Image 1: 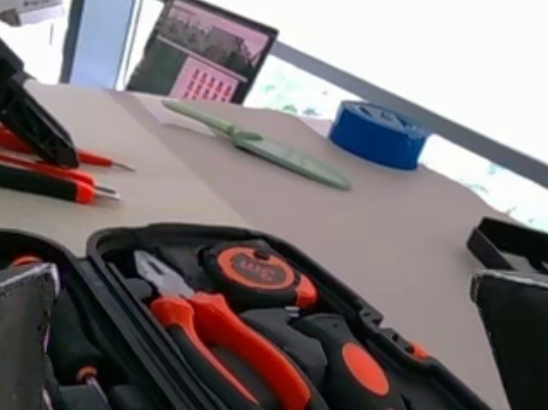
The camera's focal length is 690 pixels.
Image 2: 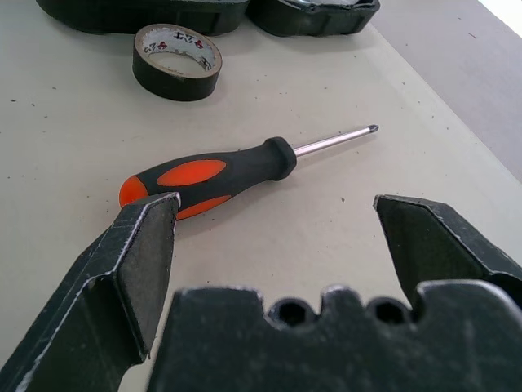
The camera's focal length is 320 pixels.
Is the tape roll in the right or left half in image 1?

right

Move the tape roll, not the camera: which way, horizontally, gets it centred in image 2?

right

